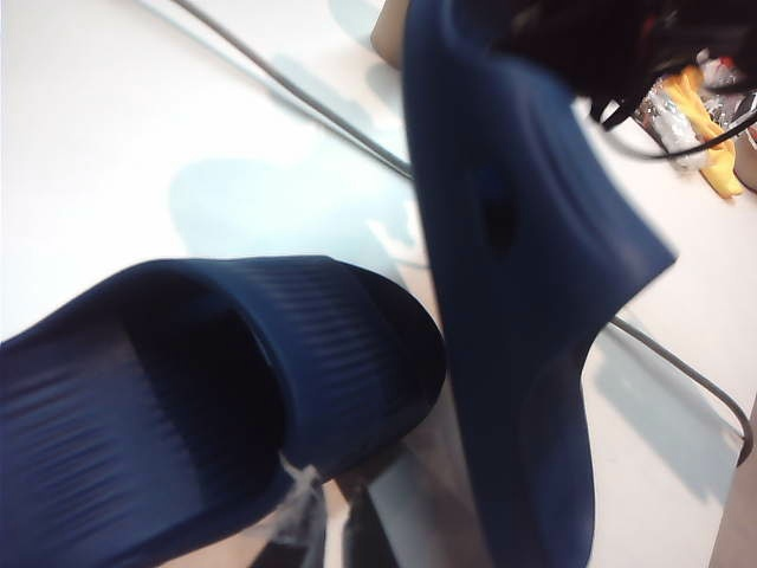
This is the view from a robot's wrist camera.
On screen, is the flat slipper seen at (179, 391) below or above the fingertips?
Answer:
above
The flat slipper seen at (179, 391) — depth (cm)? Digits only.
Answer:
22.0
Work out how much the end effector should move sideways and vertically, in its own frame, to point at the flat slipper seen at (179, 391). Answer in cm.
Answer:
7.7 left; 6.5 down
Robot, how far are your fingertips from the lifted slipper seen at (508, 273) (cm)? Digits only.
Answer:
11.9
